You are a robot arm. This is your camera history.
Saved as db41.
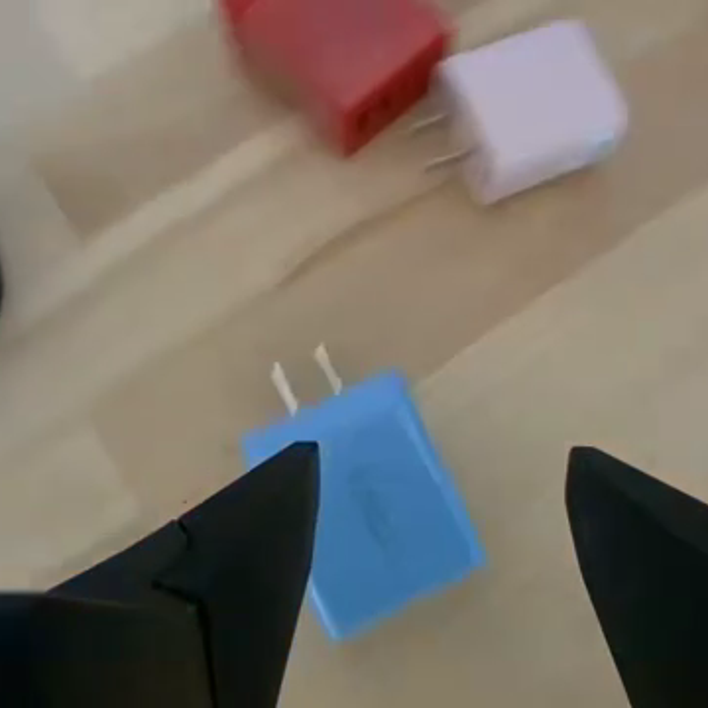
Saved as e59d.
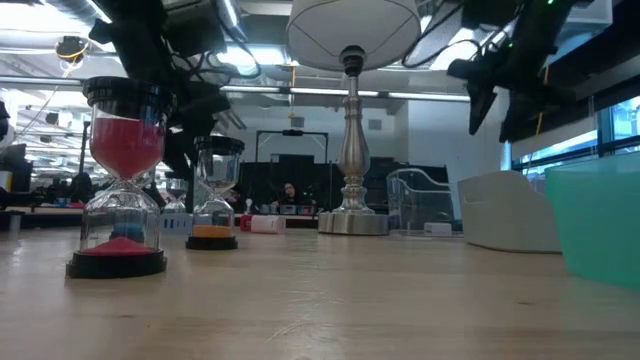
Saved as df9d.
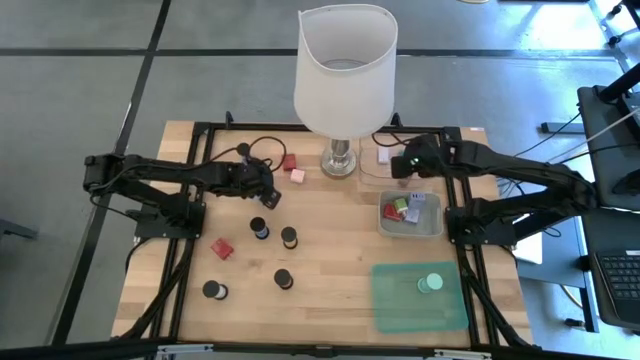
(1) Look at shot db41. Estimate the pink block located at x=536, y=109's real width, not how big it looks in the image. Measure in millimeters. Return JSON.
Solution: {"value_mm": 49}
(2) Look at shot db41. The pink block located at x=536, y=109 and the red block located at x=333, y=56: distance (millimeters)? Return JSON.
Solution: {"value_mm": 60}
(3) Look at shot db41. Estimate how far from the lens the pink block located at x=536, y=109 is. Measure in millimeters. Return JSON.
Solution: {"value_mm": 183}
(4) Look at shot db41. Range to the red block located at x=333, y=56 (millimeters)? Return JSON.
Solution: {"value_mm": 182}
